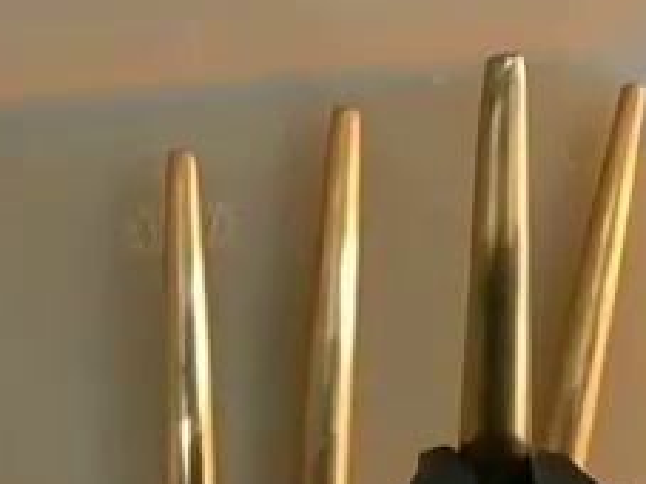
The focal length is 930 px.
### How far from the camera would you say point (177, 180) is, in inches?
Depth: 6.0 in.

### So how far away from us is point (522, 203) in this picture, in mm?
I'd estimate 162 mm.

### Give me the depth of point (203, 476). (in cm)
The depth is 14.7 cm.

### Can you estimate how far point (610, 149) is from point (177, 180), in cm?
7.6 cm or so.

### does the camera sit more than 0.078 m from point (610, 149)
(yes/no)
Yes.

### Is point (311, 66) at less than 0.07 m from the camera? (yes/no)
No.

